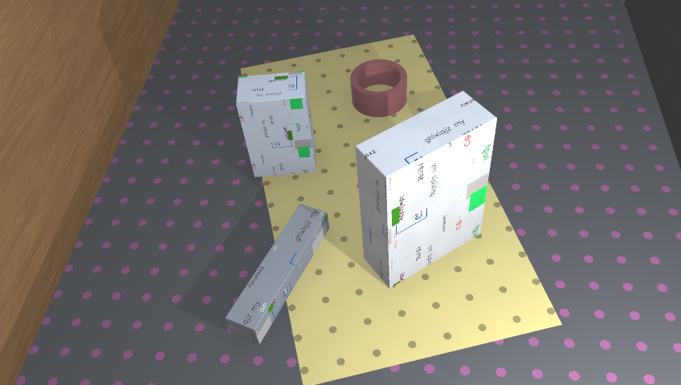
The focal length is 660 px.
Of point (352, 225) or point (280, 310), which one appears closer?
point (280, 310)

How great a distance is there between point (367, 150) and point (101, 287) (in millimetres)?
447

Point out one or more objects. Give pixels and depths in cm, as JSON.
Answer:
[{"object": "box", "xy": [277, 123], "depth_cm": 95.8}]

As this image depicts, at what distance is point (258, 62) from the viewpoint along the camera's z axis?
1.238 metres

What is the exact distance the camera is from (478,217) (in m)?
0.902

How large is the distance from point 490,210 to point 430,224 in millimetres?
164

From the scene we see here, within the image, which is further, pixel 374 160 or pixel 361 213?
pixel 361 213

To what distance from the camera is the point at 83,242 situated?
3.220 ft

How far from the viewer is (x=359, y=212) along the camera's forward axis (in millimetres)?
981

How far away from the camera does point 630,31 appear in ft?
3.992

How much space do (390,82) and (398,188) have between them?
1.484 ft

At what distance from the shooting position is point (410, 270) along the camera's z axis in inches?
35.04

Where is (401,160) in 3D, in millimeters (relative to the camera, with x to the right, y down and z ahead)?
(69, -36, 735)

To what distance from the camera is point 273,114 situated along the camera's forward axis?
94.4 centimetres

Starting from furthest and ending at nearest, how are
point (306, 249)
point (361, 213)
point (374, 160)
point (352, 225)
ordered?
point (352, 225) → point (306, 249) → point (361, 213) → point (374, 160)

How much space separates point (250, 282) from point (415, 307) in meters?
0.220

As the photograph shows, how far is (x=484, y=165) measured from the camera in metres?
0.822

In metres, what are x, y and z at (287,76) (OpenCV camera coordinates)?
(-0.078, -0.169, 0.956)
